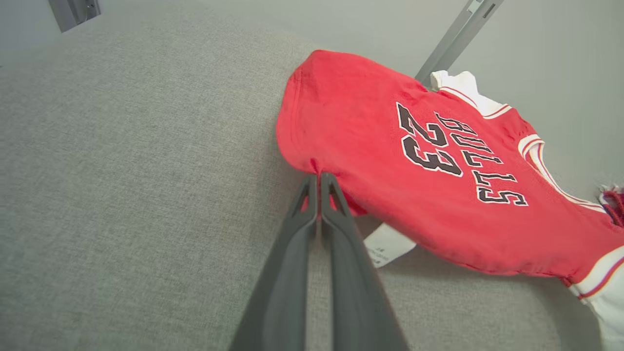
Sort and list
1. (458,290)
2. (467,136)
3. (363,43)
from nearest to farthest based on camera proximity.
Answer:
1. (458,290)
2. (467,136)
3. (363,43)

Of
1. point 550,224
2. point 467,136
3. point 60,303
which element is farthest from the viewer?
point 467,136

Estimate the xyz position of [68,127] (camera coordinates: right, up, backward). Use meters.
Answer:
(-0.187, 0.031, -0.175)

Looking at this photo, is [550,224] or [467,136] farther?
[467,136]

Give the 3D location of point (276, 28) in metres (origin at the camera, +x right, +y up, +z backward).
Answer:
(-0.056, 0.226, -0.382)

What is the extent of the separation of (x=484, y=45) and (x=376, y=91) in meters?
0.578

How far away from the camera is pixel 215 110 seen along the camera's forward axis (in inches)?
8.79

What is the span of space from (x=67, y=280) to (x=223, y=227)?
0.090 m

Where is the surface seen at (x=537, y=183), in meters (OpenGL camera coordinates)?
(0.283, -0.020, -0.287)

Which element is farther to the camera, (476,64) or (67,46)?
(476,64)

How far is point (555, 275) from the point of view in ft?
0.714

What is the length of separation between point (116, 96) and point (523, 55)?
90.9cm

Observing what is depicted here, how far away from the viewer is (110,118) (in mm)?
189

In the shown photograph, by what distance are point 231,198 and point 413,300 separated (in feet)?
0.523

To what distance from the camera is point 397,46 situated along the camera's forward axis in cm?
65.9

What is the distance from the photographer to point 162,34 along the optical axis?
0.918ft

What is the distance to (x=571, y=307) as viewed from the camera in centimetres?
22.0

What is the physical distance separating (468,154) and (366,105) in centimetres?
13.4

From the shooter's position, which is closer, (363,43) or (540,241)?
(540,241)

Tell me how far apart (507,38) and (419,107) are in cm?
54.6

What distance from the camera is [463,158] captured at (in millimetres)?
263

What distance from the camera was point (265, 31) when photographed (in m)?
0.356

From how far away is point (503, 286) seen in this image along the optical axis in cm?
20.9
